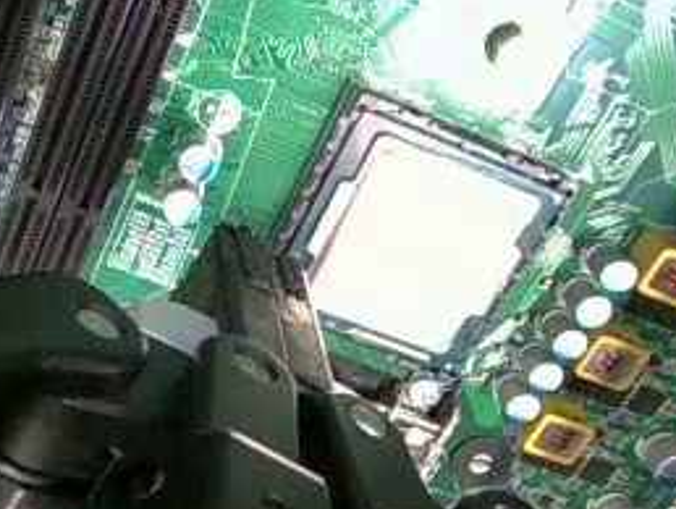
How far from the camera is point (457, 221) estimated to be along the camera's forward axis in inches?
7.08

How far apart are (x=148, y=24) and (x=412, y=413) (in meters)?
0.088

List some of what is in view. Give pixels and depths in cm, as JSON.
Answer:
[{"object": "socketed cpu", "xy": [431, 245], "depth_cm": 18.1}]

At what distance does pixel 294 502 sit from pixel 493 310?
0.343 feet

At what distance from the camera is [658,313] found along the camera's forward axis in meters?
0.201

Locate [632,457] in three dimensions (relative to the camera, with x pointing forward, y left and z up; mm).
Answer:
(217, -59, -41)

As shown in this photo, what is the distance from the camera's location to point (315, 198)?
0.178 metres

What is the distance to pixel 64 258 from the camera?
17.5 cm

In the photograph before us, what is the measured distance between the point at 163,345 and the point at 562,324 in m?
0.092

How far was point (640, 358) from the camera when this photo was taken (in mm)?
196

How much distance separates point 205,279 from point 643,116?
0.079 m

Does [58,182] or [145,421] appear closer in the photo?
[145,421]

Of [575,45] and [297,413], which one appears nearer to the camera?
[297,413]

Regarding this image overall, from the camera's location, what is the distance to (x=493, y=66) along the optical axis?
6.92 inches

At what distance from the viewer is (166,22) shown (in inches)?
6.33

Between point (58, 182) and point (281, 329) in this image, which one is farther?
point (58, 182)

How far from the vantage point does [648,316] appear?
7.91 inches

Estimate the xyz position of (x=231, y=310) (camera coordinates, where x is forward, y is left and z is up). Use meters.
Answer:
(0.141, 0.015, -0.008)
